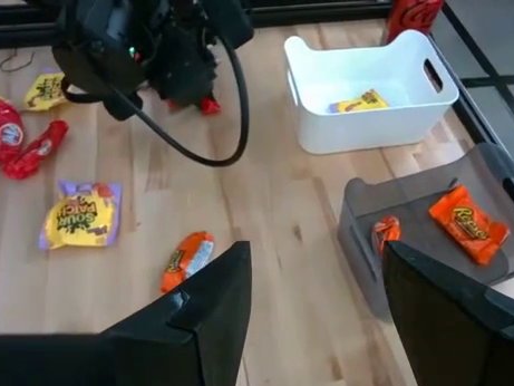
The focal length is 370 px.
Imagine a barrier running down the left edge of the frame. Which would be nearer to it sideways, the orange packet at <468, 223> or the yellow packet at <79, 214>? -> the yellow packet
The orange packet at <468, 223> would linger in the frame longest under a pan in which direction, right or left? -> right
